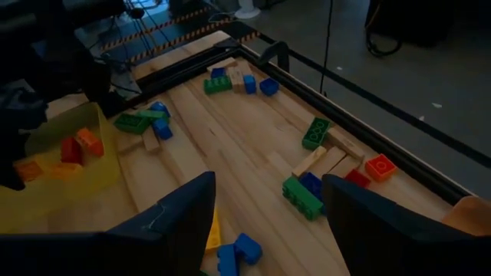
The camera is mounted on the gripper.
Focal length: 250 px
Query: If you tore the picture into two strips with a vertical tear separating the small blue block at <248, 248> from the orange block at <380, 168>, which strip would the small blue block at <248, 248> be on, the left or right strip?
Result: left
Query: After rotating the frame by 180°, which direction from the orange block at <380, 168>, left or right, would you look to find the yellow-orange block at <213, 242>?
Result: right
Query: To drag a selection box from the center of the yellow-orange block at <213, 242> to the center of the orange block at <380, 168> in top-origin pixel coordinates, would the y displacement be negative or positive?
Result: negative
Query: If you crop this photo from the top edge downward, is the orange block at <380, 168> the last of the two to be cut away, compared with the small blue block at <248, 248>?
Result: no
